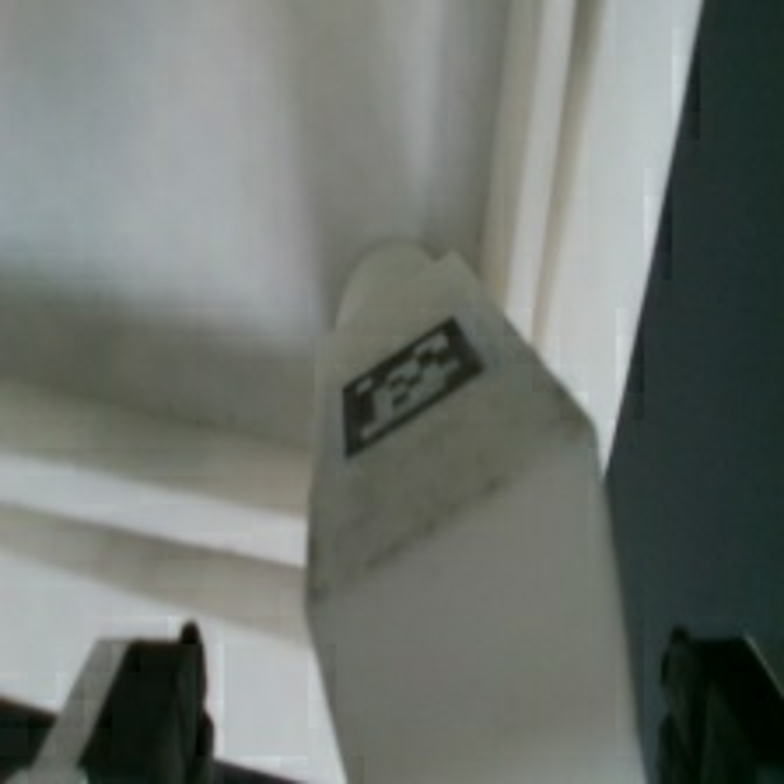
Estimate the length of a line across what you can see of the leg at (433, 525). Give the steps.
Real span ≈ 3.1 cm
Endpoints: (308, 542), (603, 502)
Span in the image = √((603 − 308)² + (542 − 502)²) = 298 px
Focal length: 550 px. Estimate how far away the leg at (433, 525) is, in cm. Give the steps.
Depth = focal length × real span / span in the image = 550 × 3.1 / 298 = 5.7 cm
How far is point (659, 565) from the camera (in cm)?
16.7
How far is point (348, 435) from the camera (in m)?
0.077
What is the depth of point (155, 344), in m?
0.133
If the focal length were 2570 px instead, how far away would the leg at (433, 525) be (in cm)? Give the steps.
Depth = focal length × real span / span in the image = 2570 × 3.1 / 298 = 26.7 cm
